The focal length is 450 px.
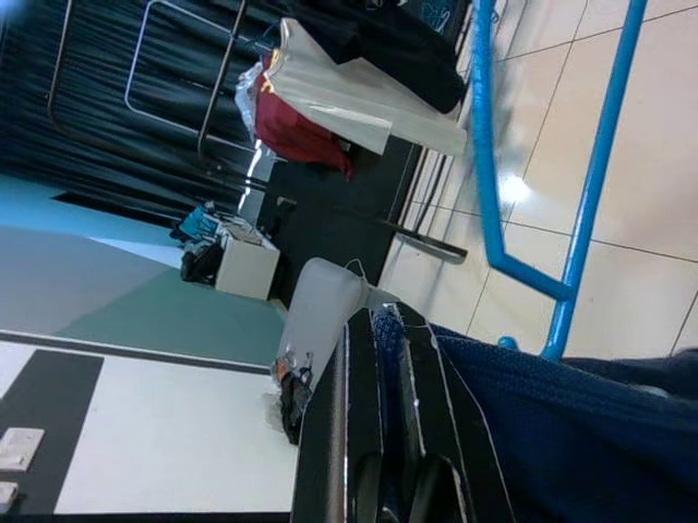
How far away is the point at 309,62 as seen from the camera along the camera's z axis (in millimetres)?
1260

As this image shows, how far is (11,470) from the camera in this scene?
1.012m

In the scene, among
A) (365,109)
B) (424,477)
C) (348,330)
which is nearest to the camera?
(424,477)

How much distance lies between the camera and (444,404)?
0.234 feet

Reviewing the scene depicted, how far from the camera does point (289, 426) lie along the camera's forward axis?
141.8cm

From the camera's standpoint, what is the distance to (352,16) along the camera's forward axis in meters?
1.180

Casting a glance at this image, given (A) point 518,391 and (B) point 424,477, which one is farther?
(A) point 518,391

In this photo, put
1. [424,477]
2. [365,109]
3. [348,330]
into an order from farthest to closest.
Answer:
[365,109] > [348,330] > [424,477]

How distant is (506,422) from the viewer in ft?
0.301

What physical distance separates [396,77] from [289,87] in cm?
32.1

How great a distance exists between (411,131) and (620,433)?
1402 millimetres

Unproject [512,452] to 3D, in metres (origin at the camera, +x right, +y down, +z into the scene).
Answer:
(0.033, 0.040, 0.091)

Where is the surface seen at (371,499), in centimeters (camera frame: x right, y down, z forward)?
(0.3, 3.3, 6.0)

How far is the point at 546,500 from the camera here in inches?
3.60

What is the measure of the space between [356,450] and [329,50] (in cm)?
129.3

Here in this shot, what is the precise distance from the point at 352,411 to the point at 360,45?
1.301 meters

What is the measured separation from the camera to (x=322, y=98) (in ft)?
4.316

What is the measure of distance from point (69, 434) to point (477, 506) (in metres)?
1.412

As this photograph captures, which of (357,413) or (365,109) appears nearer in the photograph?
(357,413)

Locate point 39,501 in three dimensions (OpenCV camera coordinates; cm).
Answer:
(-67.8, 52.5, 95.5)

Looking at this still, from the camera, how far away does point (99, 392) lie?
54.17 inches

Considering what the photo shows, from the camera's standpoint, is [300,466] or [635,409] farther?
[635,409]

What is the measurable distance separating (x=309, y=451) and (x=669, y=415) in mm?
83
